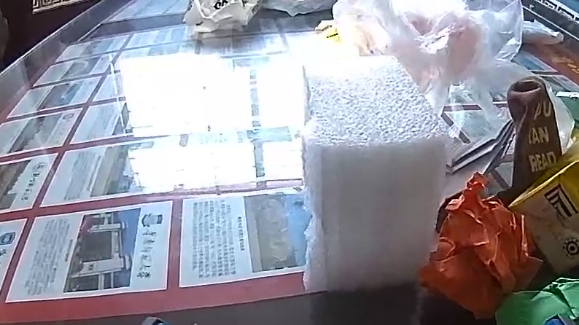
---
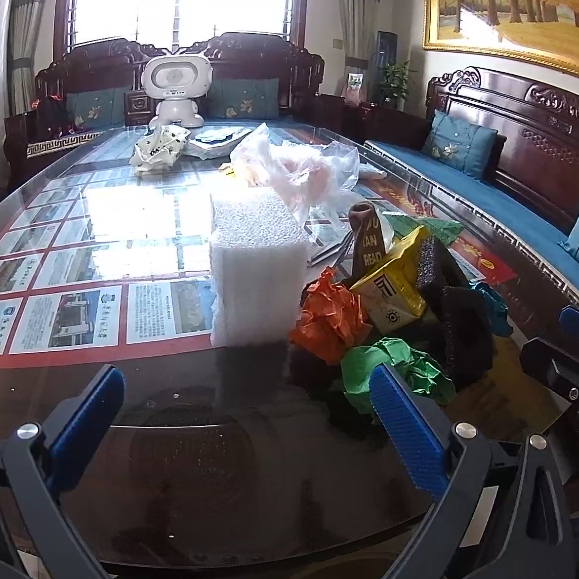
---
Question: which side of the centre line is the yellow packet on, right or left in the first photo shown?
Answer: right

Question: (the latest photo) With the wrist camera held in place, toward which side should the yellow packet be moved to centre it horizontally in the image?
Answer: left

